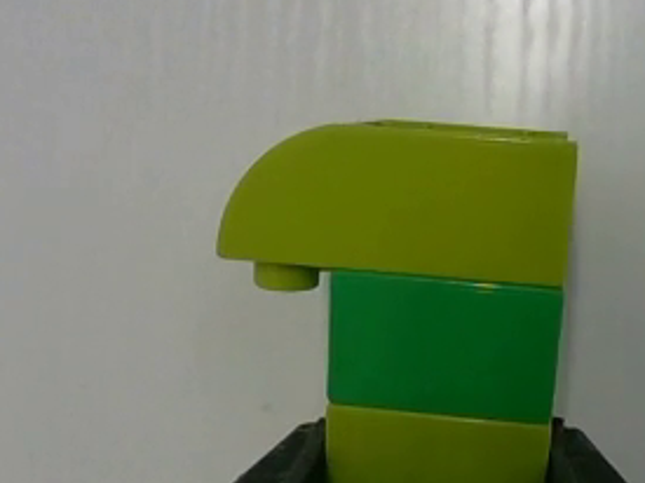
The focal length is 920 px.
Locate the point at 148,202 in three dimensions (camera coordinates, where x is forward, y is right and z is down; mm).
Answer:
(193, -34, -7)

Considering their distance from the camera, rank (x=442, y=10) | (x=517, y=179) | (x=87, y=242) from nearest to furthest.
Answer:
1. (x=517, y=179)
2. (x=442, y=10)
3. (x=87, y=242)

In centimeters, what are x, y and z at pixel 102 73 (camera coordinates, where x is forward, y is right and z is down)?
(19.3, -4.2, -3.2)

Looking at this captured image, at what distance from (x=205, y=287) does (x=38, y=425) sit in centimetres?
4.8

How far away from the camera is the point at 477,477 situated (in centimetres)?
12.5

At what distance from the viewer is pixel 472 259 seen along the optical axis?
0.120m

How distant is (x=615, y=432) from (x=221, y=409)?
0.080 metres

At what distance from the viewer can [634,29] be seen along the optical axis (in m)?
0.166

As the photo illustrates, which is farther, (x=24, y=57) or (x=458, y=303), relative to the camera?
(x=24, y=57)

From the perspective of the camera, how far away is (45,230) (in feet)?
0.652

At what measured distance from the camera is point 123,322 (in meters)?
0.196

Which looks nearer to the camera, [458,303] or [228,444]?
[458,303]

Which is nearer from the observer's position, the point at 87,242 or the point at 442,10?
the point at 442,10

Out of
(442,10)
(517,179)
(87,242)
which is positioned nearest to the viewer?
(517,179)

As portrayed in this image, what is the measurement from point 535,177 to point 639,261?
0.062 m

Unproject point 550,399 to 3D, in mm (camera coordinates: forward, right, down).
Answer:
(120, 31, 21)

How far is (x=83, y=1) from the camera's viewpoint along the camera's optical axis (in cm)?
19.3

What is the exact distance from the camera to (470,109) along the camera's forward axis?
0.175 meters

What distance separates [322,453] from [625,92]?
0.288 feet

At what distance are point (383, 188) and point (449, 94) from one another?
60 millimetres

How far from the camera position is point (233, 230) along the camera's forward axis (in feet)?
0.423

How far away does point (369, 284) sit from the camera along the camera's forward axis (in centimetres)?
12.4

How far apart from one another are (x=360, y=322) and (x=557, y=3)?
0.263ft
